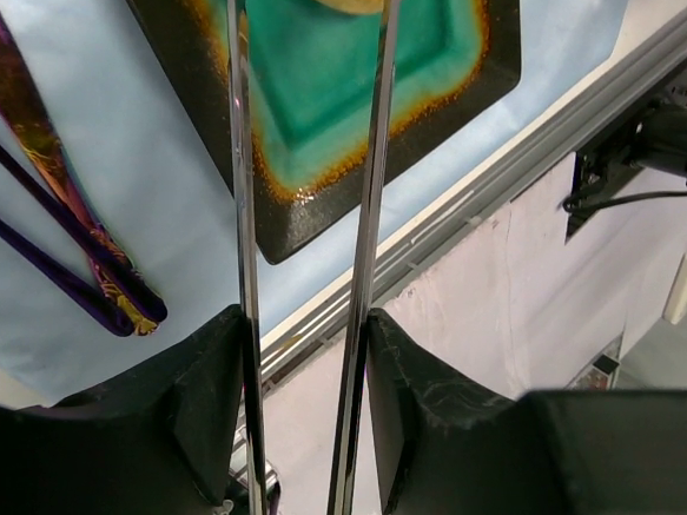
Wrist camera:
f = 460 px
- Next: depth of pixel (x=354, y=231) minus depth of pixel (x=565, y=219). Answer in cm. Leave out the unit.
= -18.1
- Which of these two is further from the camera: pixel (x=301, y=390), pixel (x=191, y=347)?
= pixel (x=301, y=390)
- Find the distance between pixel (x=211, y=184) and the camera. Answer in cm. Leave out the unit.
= 22.9
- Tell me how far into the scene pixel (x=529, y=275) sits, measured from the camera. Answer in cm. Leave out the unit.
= 49.7
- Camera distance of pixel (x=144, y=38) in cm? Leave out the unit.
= 18.1
